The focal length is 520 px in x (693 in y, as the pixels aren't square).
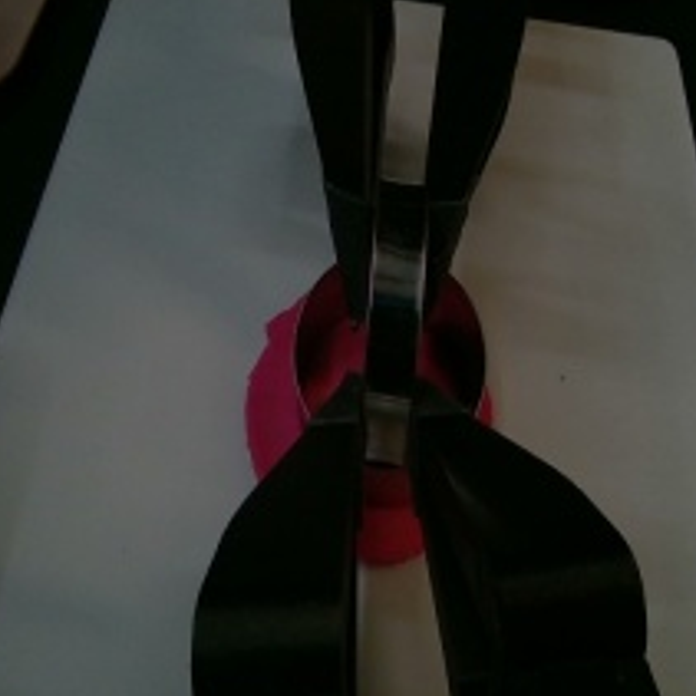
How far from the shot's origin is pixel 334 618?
0.07m

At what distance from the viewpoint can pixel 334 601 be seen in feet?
0.24

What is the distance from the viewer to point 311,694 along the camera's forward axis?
70 millimetres

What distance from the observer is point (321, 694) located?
0.229 ft

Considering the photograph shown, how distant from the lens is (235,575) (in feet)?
0.25
